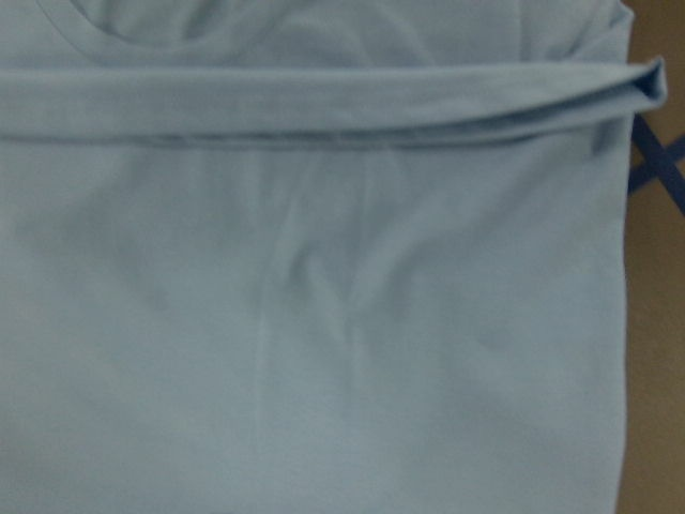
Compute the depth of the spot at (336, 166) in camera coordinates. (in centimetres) The camera depth at the spot at (336, 166) is 27.3 cm.
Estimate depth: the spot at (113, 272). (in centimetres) Relative to the camera, the spot at (113, 272) sits at a depth of 29.3 cm.
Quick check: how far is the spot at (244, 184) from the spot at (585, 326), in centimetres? Going straight from the spot at (244, 184) to the spot at (585, 326) covers 20.2 cm.
